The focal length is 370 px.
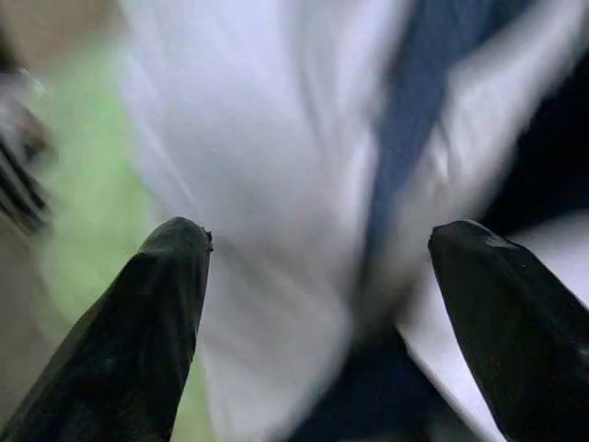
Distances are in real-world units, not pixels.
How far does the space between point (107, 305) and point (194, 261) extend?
2.6 cm

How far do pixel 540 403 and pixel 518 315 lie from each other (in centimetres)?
1.5

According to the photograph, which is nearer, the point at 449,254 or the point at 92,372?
the point at 92,372

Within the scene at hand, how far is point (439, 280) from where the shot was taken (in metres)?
0.100

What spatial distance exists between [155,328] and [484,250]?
67 millimetres

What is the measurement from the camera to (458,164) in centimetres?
22.3

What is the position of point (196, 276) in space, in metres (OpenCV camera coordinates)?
(-0.023, 0.014, 0.089)

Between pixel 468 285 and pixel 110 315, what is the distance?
72mm

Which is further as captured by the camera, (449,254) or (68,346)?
(449,254)

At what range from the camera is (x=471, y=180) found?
9.09 inches

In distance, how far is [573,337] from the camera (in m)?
0.057

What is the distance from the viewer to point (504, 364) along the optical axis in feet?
0.234

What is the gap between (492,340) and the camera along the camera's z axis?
0.075m

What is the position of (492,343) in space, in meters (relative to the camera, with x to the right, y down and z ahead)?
(0.040, 0.026, 0.075)

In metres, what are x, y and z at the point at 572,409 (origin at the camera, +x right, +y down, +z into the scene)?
(0.043, 0.030, 0.058)

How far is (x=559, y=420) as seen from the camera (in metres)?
0.060

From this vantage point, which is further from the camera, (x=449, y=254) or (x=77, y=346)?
(x=449, y=254)

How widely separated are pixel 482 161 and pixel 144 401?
0.735ft

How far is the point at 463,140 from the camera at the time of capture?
0.214 m

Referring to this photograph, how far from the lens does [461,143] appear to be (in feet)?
0.705
